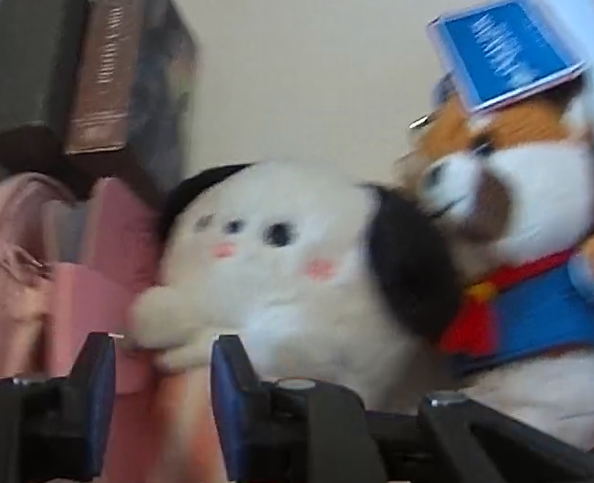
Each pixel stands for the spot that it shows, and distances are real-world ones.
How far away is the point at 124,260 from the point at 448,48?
128 millimetres

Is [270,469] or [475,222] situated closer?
[270,469]

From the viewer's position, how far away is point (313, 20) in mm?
301

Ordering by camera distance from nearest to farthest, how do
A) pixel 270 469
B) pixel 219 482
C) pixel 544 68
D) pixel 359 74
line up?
1. pixel 270 469
2. pixel 219 482
3. pixel 544 68
4. pixel 359 74

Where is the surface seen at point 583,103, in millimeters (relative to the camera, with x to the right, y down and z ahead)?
(88, -39, 194)

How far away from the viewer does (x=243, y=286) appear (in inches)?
7.40

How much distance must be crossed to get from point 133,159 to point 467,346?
13.3cm

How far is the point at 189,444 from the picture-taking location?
0.180 m

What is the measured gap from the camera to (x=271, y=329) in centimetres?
17.9

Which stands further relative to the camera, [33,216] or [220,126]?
[220,126]

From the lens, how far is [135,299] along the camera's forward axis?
20.4 cm

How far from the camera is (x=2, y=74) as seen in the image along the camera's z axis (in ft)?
0.768

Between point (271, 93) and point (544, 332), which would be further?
point (271, 93)

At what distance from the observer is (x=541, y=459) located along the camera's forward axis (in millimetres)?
81

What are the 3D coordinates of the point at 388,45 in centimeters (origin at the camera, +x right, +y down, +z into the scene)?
(4.1, -8.3, 28.9)

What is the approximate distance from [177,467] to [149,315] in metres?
0.045

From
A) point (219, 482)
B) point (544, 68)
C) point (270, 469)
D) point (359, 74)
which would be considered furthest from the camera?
point (359, 74)

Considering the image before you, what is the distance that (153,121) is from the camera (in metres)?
0.256

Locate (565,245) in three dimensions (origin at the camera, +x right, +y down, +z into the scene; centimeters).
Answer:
(7.7, 0.2, 18.6)

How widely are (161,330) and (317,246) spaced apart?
0.166 feet

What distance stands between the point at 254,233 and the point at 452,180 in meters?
0.059

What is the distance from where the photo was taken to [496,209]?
18.8 cm

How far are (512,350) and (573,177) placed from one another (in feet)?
0.166
